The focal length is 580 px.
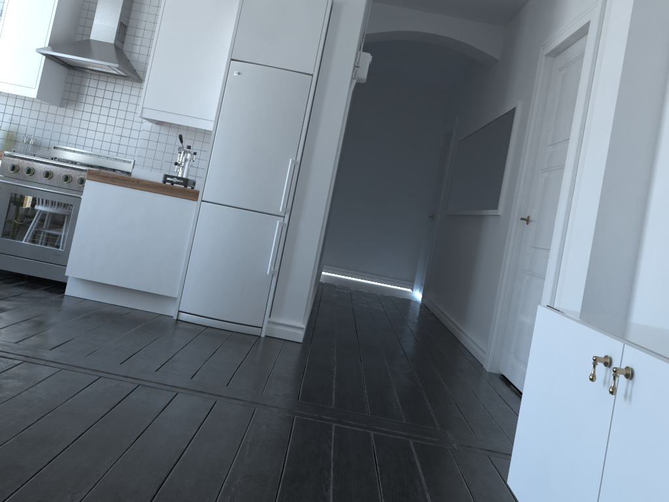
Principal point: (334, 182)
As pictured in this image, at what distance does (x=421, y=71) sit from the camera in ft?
26.6

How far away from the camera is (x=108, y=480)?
1.71m

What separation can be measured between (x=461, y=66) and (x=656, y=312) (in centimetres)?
563

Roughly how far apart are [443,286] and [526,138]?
2.56m

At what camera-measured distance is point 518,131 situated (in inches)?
183

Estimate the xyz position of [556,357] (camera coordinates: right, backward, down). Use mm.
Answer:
(677, -1756, 533)

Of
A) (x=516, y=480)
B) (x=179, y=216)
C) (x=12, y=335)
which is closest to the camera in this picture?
(x=516, y=480)

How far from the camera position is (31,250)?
4.09m

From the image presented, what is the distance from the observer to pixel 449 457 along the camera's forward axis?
2.39 meters

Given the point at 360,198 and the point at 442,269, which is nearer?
the point at 442,269

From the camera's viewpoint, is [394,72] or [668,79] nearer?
[668,79]

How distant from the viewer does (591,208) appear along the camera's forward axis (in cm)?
256

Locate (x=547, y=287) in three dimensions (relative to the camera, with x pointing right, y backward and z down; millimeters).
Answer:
(1237, -3335, 612)

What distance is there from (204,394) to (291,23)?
250cm

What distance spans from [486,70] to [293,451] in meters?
5.12

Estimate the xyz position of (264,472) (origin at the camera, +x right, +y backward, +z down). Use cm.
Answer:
(-24, -194, 98)

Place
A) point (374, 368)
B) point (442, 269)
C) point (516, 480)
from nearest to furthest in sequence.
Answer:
1. point (516, 480)
2. point (374, 368)
3. point (442, 269)

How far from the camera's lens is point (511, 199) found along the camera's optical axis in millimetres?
4471

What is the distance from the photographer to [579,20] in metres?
3.69

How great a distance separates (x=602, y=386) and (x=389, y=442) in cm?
123

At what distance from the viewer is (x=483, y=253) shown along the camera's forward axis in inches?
196

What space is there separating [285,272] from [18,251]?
1.92 metres

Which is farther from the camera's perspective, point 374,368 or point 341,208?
point 341,208
